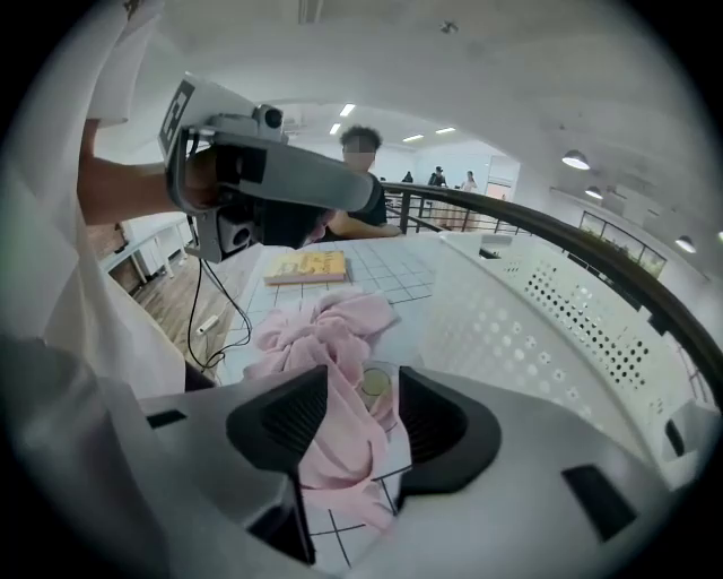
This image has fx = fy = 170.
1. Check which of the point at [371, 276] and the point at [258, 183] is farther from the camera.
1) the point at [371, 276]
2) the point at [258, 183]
1
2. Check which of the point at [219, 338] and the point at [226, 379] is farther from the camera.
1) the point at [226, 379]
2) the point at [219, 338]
2
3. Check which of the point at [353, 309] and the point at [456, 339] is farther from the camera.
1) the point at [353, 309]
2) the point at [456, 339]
1
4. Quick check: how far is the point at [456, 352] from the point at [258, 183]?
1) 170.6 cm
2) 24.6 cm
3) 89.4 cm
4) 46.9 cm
2
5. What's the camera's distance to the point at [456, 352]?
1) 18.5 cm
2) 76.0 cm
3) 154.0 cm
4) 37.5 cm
1
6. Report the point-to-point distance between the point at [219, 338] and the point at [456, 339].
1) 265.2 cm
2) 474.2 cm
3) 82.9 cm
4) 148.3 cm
4
